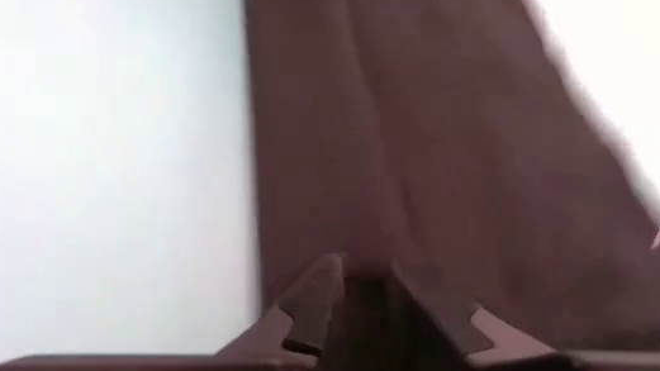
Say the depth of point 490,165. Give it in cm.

Roughly 19.8 cm from the viewpoint.

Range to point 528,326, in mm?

It's roughly 159 mm from the lens.

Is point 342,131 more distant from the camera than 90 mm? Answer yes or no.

yes

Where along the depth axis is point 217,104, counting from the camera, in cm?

Roughly 18.4 cm.

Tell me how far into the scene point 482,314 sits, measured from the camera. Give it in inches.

Close to 2.7 in.

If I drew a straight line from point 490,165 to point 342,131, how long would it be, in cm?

Somewhere around 7.4 cm.

